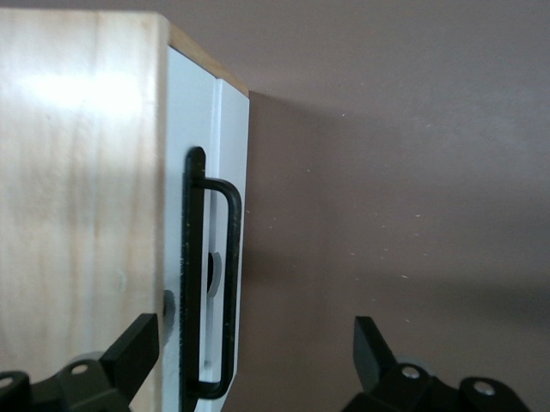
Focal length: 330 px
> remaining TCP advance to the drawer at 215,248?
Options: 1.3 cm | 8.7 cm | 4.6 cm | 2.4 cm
8.7 cm
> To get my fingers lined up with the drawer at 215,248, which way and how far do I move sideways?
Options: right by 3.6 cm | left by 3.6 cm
left by 3.6 cm
